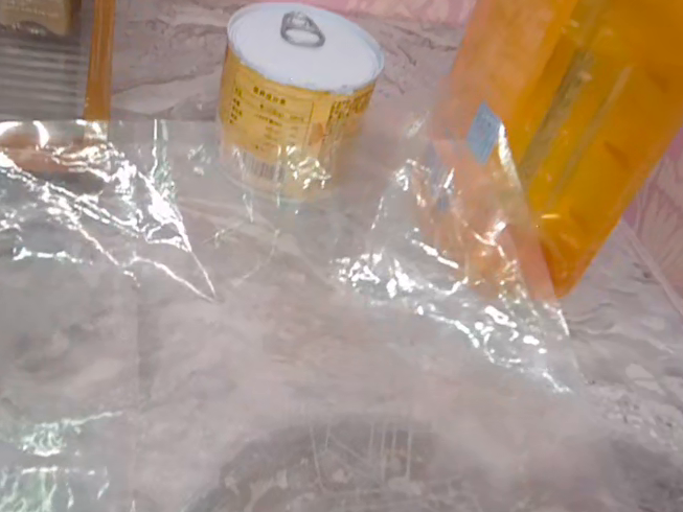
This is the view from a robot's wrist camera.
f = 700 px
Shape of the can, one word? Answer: Cylindrical
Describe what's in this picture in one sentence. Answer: A clear plastic bag or sheet lies over a grey marbled surface, with a pull-tab can and a translucent orange item behind it.
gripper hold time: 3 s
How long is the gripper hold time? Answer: The gripper hold time is 3 s.
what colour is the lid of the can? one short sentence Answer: The can's lid is white.
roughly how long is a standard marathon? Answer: About 42.2 km
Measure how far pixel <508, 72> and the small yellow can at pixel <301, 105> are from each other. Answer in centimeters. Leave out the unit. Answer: 9
